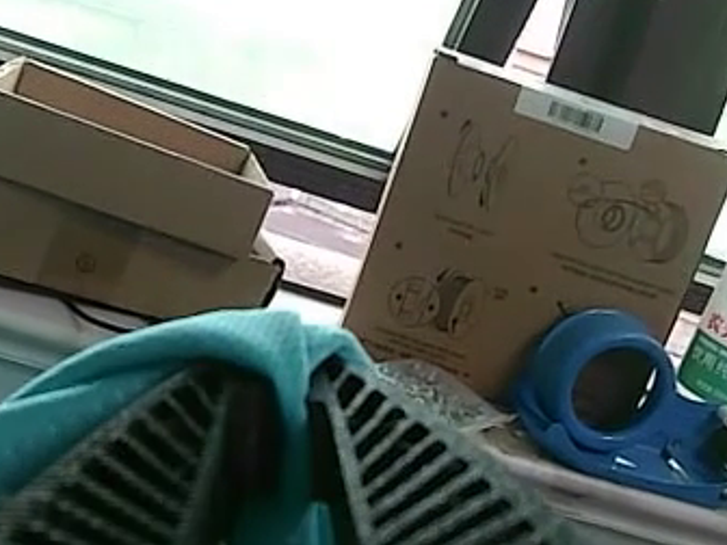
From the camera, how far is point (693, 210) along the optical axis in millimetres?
604

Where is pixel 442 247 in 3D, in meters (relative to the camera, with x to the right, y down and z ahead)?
(0.049, -0.015, 0.598)

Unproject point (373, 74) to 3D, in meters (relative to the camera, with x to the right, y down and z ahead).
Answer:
(0.011, -0.214, 1.040)

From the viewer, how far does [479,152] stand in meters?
0.585

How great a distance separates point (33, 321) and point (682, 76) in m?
0.565

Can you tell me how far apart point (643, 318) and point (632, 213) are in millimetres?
69

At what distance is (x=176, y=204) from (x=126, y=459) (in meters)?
0.474

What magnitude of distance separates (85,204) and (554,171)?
11.01 inches

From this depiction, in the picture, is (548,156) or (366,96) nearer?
(548,156)

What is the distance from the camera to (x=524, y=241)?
602mm

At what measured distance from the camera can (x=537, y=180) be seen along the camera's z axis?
592mm

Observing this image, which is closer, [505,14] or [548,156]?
[548,156]

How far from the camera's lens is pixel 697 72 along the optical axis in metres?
0.822

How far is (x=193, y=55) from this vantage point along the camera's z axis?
1028mm

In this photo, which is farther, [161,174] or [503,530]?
[161,174]

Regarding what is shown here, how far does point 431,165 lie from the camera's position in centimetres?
58.5

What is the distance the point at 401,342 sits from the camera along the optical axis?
2.003 ft
